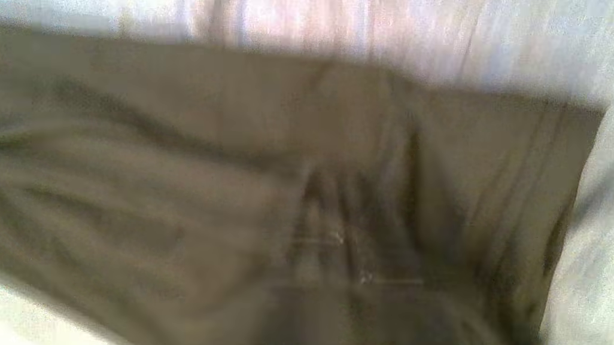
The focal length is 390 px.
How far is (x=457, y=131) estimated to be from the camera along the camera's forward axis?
0.16m

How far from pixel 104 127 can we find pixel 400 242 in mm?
163

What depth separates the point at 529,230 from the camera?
0.511 ft

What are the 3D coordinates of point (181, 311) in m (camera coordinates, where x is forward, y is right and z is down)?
(0.214, -0.071, 0.078)

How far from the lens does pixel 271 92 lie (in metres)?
0.18

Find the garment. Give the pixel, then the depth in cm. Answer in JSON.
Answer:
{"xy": [127, 186], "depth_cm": 20.9}

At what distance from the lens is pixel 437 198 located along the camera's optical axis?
166 mm

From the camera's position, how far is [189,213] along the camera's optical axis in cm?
20.3

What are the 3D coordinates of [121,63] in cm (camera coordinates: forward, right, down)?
(20.7, -10.0, -5.9)

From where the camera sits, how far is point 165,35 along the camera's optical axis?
213mm

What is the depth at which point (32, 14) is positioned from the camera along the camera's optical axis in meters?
0.24

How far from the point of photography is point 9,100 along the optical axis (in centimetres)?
21.8

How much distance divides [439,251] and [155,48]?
0.579 feet

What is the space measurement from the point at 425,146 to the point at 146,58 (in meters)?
0.15

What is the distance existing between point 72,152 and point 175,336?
0.12 metres
